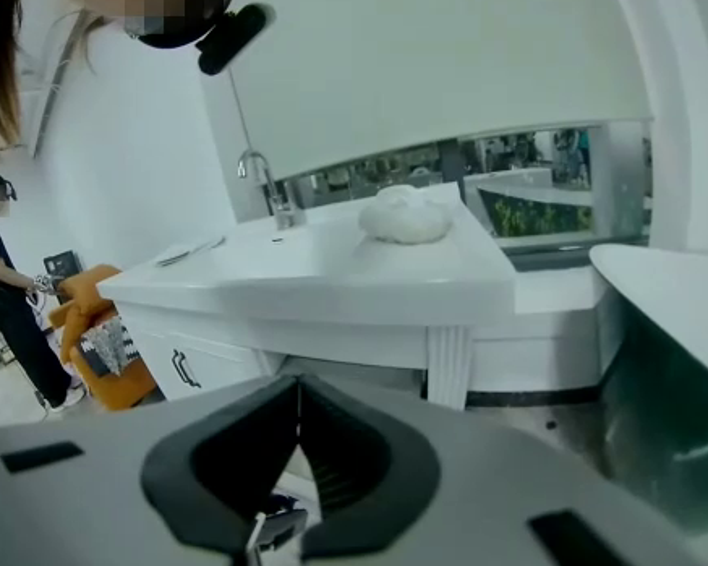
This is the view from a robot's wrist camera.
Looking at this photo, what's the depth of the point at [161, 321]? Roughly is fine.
48 centimeters
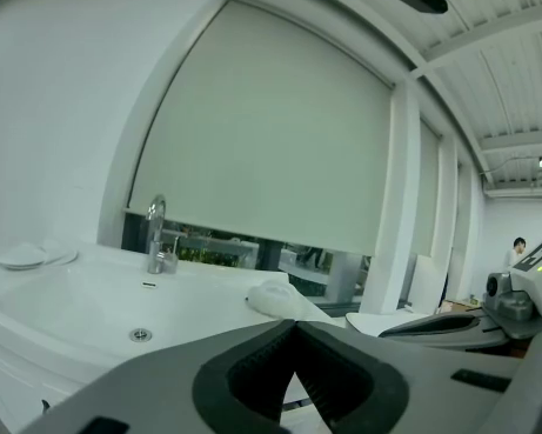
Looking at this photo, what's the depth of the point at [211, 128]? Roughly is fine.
81 centimeters
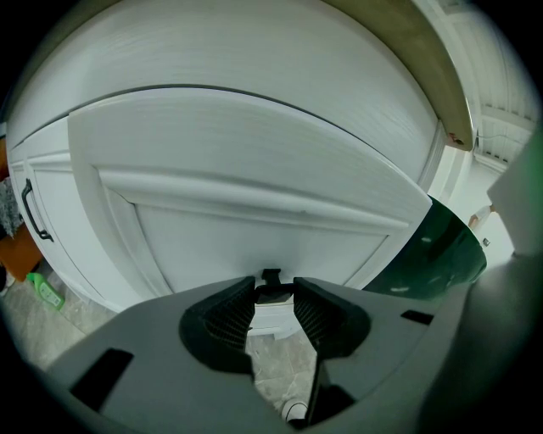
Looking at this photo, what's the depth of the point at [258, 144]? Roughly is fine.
5 centimeters
